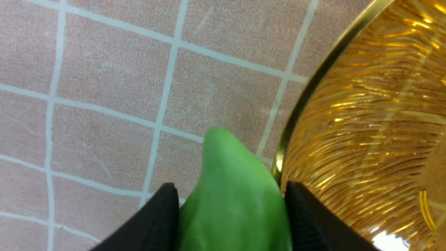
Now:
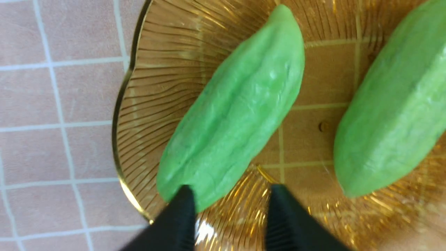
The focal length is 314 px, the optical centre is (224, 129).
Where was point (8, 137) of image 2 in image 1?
[84, 28]
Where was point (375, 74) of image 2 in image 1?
out of view
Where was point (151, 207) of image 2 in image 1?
hidden
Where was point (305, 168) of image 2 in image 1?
out of view
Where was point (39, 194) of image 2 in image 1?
[100, 125]
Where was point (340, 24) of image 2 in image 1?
out of view
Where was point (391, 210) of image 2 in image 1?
out of view
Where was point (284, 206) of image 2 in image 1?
on the gripper
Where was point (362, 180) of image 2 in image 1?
out of view
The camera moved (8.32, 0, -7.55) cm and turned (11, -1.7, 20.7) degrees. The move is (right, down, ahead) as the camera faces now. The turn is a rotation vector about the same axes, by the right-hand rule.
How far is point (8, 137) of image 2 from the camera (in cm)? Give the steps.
Same point in image 1: (84, 28)
Lens distortion: small
With the camera's turn undone = (84, 28) rotated by (-11, 1.7, -20.7) degrees = (83, 142)
Shift in x = 83 - 8 = 75 px
Pixels from centre = 83 - 224 = -141 px
Depth = (focal length * move right - pixels from centre * move ahead) / shift = (314 * 8.32 - (-141) * (-7.55)) / 75 = (2612.48 - 1064.55) / 75 = 1547.93 / 75 = 20.6 cm
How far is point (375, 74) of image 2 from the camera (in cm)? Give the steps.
Same point in image 1: out of view, so can't triangulate
Depth: about 17.0 cm
